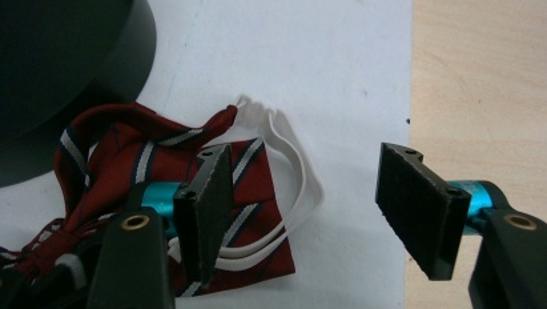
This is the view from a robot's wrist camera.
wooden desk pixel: (487, 75)
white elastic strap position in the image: (296, 169)
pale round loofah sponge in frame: No.
